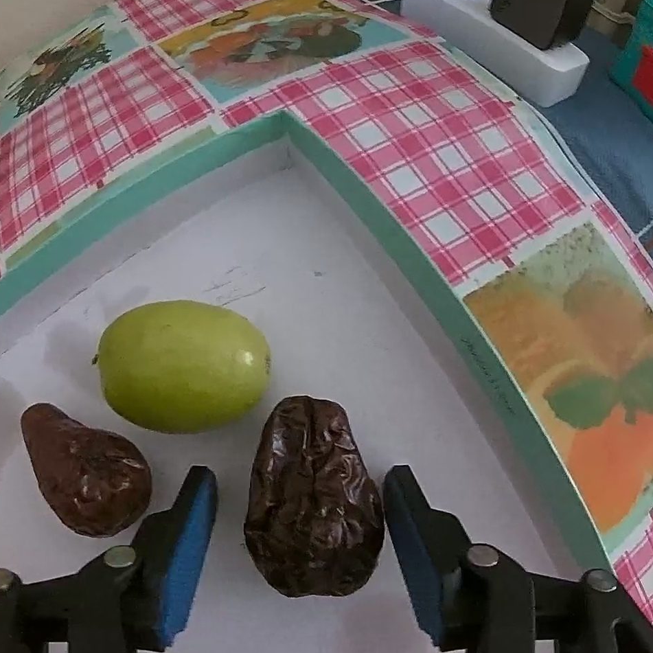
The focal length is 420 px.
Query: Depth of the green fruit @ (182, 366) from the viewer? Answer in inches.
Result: roughly 4.2 in
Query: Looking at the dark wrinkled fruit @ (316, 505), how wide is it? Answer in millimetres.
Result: roughly 35 mm
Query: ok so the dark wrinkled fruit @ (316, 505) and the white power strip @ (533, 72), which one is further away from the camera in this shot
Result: the white power strip
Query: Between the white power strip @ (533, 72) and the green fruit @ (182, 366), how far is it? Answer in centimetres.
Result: roughly 22.3 cm
